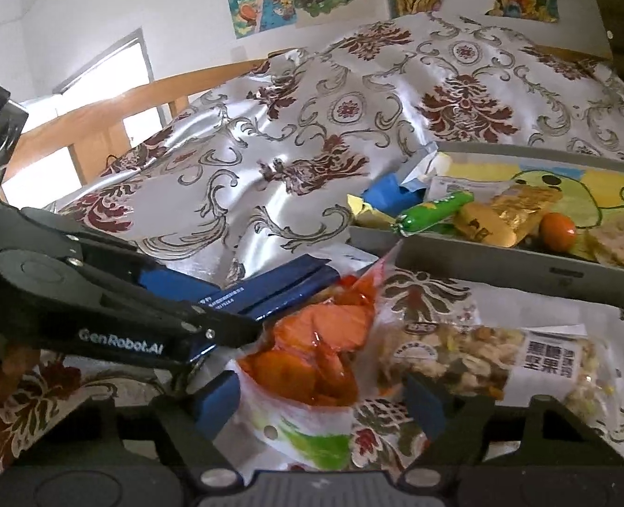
- From the point at column 478, row 416, how far is the point at column 603, row 415? Give it in inches.
- roughly 4.6 inches
- Please report how much more distance separates the camera from the point at column 603, row 415 than from the point at column 478, row 416. Give it in inches.
- roughly 1.6 inches
- I need to know which of the point at column 471, row 299 and the point at column 319, row 373 is farther from the camera.
- the point at column 471, row 299
- Could you estimate how far the point at column 126, row 418 is from the camera? Give it in inches.
- roughly 2.7 inches
- Who's closer to the camera, the point at column 364, row 329 or the point at column 188, row 82?
- the point at column 364, row 329
- What's the 3D distance the point at column 126, row 418 to the point at column 471, row 299? Give it in inches.
- roughly 8.0 inches
- how far away is the point at column 188, row 82 from the point at column 364, row 329
Give it in inches.
- roughly 28.6 inches
